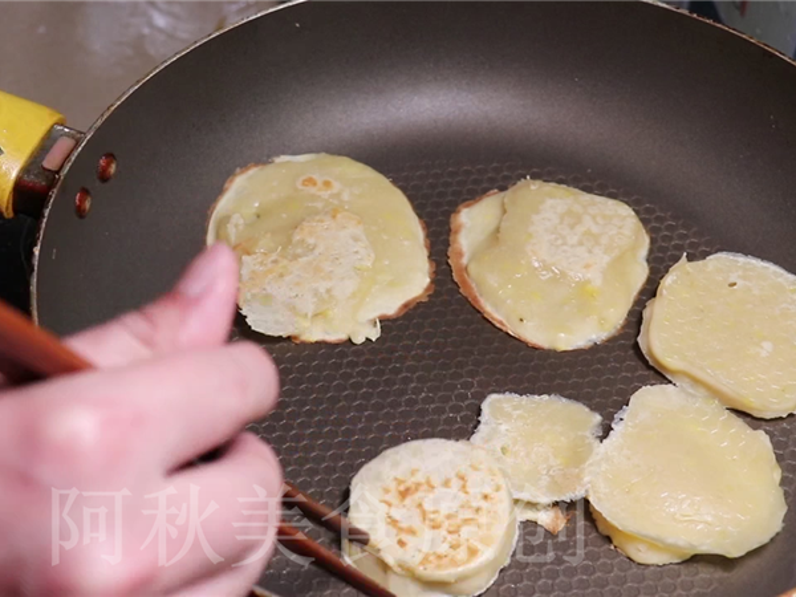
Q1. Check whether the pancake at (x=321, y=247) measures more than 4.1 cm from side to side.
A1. yes

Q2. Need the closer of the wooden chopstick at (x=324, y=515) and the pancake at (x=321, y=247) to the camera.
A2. It's the wooden chopstick.

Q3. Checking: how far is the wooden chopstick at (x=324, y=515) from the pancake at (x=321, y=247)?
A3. Looks like 135 mm.

